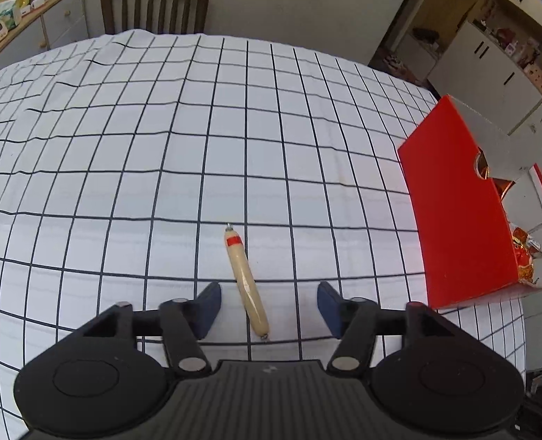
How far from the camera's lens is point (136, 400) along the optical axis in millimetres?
41

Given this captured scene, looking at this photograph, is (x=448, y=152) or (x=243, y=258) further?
(x=448, y=152)

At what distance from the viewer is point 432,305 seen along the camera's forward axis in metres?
0.21

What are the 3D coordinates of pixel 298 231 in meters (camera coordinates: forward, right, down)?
(0.222, 0.023, 0.010)

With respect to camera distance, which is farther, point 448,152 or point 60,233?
point 448,152

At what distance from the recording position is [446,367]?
0.05 m

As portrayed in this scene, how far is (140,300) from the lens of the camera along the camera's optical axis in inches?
6.59

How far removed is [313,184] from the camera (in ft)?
0.81

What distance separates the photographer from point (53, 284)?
15.1 centimetres

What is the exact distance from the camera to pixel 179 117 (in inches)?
9.79

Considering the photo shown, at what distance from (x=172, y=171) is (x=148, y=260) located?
0.273ft

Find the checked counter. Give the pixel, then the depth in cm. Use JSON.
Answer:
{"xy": [168, 167], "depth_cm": 22.0}

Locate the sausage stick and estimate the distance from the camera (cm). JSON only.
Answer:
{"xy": [246, 282], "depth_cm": 18.2}

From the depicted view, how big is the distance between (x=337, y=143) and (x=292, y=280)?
16.8 centimetres

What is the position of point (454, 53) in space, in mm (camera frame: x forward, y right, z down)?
(1490, 1588, -1453)

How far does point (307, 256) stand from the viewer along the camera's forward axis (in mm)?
213

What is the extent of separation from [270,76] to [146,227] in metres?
0.25

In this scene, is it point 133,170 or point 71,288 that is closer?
point 71,288

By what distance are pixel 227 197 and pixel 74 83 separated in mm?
281
